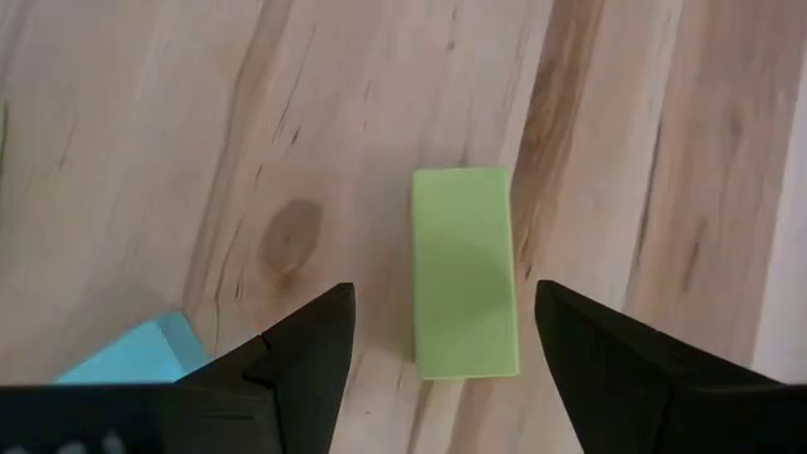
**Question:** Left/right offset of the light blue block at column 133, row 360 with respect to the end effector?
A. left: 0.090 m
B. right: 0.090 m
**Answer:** A

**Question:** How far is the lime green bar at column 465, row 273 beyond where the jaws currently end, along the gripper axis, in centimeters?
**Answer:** 1.1 cm

